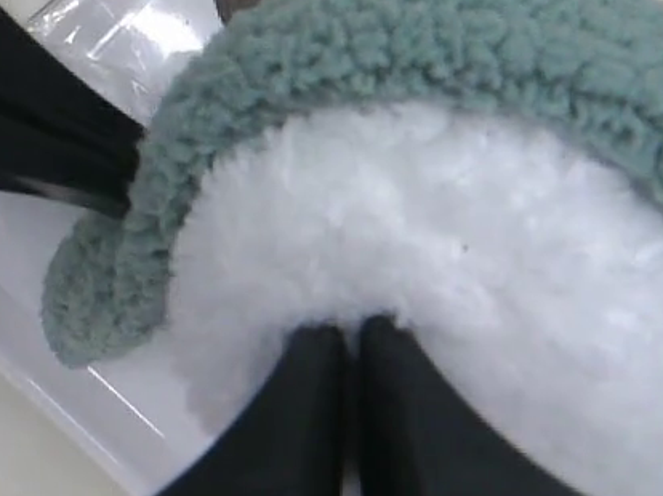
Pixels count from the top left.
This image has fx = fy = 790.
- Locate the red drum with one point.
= no red drum in this image
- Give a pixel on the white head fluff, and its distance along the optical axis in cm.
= 482,274, 11 cm
